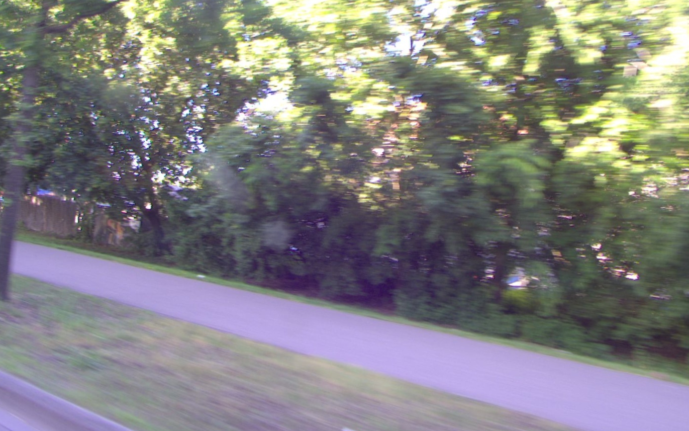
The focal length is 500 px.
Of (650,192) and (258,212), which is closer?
(650,192)

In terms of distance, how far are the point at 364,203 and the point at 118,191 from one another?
761 centimetres

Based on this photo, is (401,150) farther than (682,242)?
Yes

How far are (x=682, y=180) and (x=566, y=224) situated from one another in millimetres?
2204

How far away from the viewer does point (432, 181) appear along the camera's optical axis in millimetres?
9498

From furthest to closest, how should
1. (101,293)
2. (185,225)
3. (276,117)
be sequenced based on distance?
1. (185,225)
2. (276,117)
3. (101,293)

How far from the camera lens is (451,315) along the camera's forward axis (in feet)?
40.4

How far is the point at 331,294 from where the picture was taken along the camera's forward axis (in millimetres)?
13681

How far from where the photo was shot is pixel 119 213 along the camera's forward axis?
16.2 meters

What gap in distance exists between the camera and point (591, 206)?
33.8 ft

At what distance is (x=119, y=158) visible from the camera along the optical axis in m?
15.2

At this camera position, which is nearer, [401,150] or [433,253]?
[401,150]

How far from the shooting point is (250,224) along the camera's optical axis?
11.7 meters

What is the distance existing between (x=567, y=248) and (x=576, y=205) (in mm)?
938

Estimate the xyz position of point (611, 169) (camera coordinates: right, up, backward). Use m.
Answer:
(5.03, 0.83, -9.49)

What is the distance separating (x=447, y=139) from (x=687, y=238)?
167 inches

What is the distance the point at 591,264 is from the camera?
9.43 metres

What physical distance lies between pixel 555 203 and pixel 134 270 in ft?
32.7

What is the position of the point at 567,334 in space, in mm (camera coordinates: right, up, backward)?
(4740, -2441, -10529)

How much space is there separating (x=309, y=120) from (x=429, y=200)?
279 cm

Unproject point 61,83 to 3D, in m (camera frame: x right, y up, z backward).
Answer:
(-8.06, 3.61, -14.15)

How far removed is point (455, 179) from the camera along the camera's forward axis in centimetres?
923

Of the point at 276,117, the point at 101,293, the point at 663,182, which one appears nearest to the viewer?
the point at 101,293
